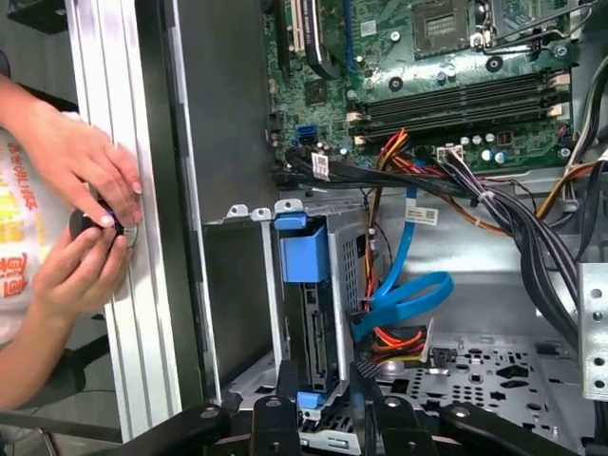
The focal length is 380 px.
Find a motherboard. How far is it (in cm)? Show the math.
Position in the image: (467, 75)
Edges: (269, 86), (570, 86)
Size in pixels = 570 - 269 = 301 px
Real size ≈ 24.1 cm
Distance from the camera = focal length × real size / size in pixels = 380 × 24.1 / 301 = 30.4 cm
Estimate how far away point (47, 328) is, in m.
0.510
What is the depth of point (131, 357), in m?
0.505
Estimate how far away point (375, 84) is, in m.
0.323
